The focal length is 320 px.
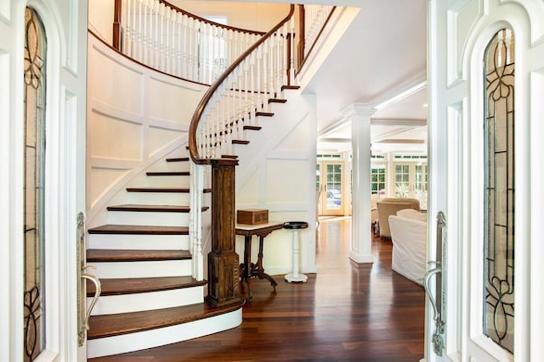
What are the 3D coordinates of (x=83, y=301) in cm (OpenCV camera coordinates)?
(-74, 47, 121)

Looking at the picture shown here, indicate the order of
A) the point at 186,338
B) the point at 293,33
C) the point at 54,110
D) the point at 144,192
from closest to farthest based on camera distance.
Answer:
the point at 54,110 → the point at 186,338 → the point at 144,192 → the point at 293,33

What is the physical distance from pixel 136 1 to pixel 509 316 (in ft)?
15.3

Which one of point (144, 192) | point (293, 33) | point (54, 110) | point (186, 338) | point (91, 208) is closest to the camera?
point (54, 110)

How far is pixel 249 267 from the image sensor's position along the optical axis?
134 inches

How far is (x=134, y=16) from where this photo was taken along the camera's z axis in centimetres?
386

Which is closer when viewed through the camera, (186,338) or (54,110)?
(54,110)

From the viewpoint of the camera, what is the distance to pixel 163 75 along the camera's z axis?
405cm

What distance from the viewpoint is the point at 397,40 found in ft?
8.34

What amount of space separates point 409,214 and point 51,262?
4.26m

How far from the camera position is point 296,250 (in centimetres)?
385

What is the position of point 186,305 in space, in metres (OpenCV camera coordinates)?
(-0.68, 0.98, 2.46)

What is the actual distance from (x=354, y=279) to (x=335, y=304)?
91 cm

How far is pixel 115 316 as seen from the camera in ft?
7.31

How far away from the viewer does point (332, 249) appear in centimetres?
577

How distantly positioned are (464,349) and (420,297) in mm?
2212

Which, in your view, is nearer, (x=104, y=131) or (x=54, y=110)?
(x=54, y=110)

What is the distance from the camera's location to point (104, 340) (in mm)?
2013

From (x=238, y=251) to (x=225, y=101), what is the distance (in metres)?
1.85

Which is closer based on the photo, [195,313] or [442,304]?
[442,304]

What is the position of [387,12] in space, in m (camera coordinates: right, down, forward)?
(0.76, -1.11, 2.10)

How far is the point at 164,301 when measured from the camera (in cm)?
239

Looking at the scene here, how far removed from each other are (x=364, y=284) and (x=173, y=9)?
14.1 ft
